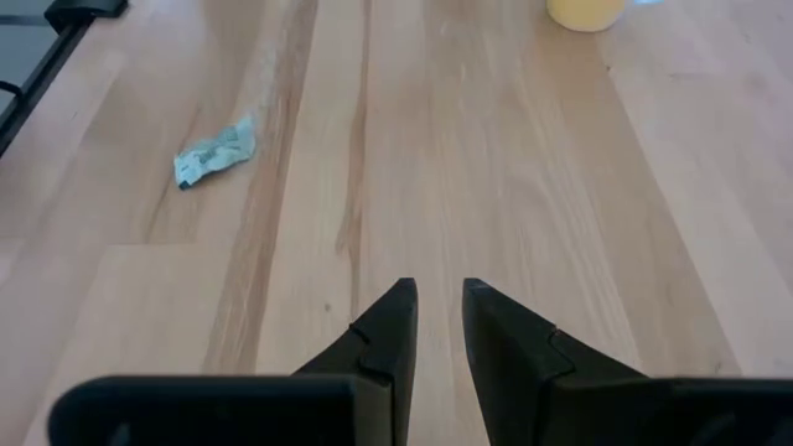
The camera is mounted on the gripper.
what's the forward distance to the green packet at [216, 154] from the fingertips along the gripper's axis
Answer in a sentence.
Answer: Looking down the gripper's axis, the fingertips are behind the green packet at [216, 154] by 149 millimetres.
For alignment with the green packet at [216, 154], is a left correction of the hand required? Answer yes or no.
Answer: yes
